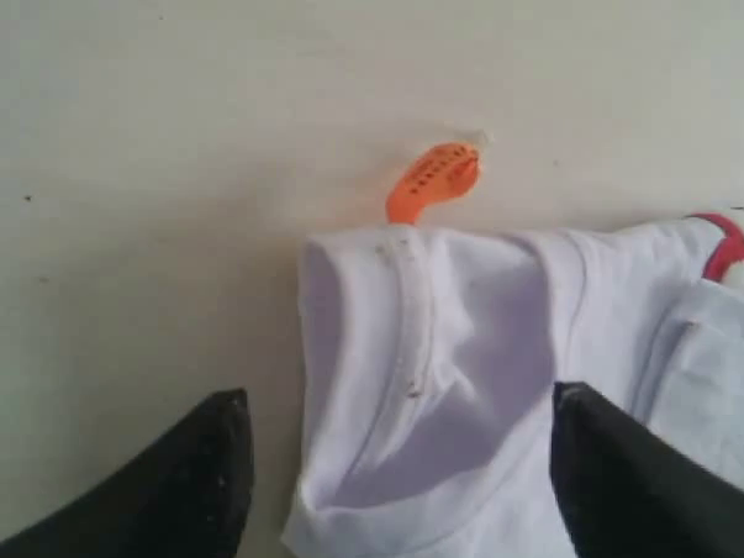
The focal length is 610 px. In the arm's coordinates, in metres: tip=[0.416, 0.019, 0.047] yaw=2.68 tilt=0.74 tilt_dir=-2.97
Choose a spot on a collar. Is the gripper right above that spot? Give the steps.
Collar: at (413, 310)
Where the gripper would land: (330, 410)
Gap right in the image ≈ 0.019 m
Gap up in the image ≈ 0.023 m
Image right, in the arm's axes = (cos(yaw), sin(yaw)) = (cos(2.68), sin(2.68)) = (-0.895, 0.445)
Image up, in the arm's axes = (-sin(yaw), cos(yaw)) = (-0.445, -0.895)
Move = gap right × image right + gap up × image up = 0.019 × (-0.895, 0.445) + 0.023 × (-0.445, -0.895) = (-0.027, -0.012) m
Goal = tip + move = (0.416, 0.019) + (-0.027, -0.012) = (0.389, 0.007) m
Distance to move = √((-0.027)² + (-0.012)²) = 0.030 m
Lined up (within 0.02 m)? 0.030 ≥ 0.02, so no
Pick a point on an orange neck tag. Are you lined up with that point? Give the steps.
Orange neck tag: at (432, 179)
Where the gripper would land: (330, 410)
Gap right in the image ≈ 0.044 m
Gap up in the image ≈ 0.062 m
Image right, in the arm's axes = (cos(yaw), sin(yaw)) = (cos(2.68), sin(2.68)) = (-0.895, 0.445)
Image up, in the arm's axes = (-sin(yaw), cos(yaw)) = (-0.445, -0.895)
Move = gap right × image right + gap up × image up = 0.044 × (-0.895, 0.445) + 0.062 × (-0.445, -0.895) = (-0.067, -0.036) m
Goal = tip + move = (0.416, 0.019) + (-0.067, -0.036) = (0.349, -0.017) m
Distance to move = √((-0.067)² + (-0.036)²) = 0.076 m
Lined up (within 0.02 m)? 0.076 ≥ 0.02, so no
